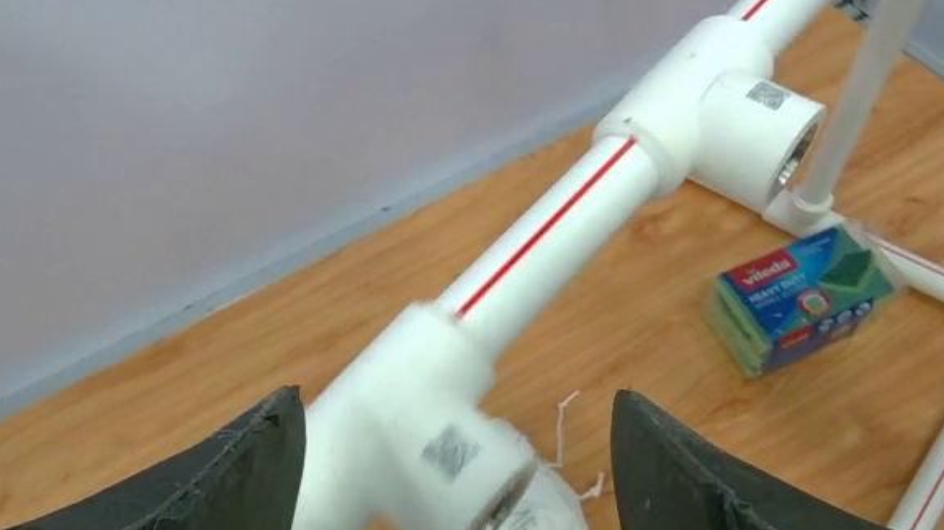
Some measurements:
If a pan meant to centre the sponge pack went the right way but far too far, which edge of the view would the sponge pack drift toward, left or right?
left
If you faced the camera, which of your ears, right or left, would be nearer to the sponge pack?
left
